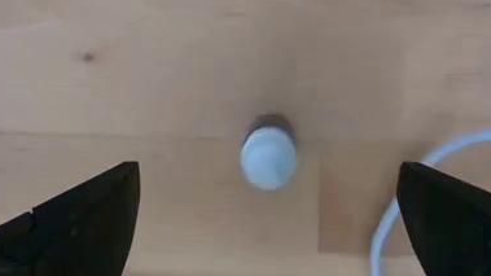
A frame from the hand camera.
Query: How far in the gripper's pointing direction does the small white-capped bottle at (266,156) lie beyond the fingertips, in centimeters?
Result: 2 centimeters
